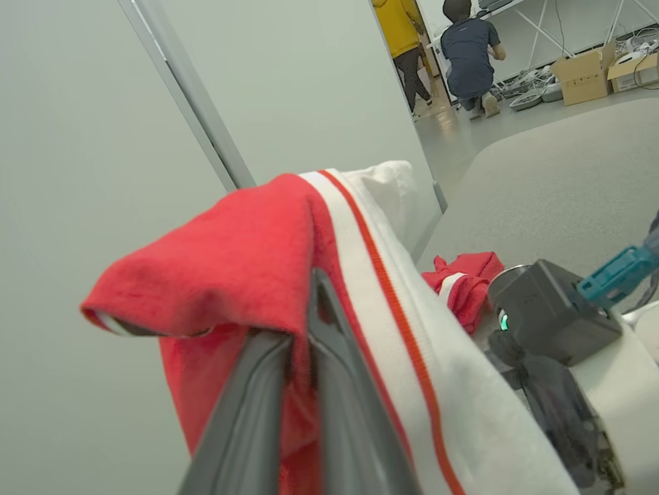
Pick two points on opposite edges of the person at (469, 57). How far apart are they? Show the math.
Real size ≈ 48.5 cm
Opposite edges: (448, 62), (504, 51)
Size in the image = √((504 - 448)² + (62 - 51)²) = 57 px
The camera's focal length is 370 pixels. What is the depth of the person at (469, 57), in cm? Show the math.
Distance from the camera = focal length · real size / size in the image = 370 · 48.5 / 57 = 314.8 cm
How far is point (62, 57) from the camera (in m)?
0.513
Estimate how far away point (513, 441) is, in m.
0.110
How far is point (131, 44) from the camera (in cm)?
59.8
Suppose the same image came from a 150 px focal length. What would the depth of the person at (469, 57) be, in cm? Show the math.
Distance from the camera = focal length · real size / size in the image = 150 · 48.5 / 57 = 127.6 cm
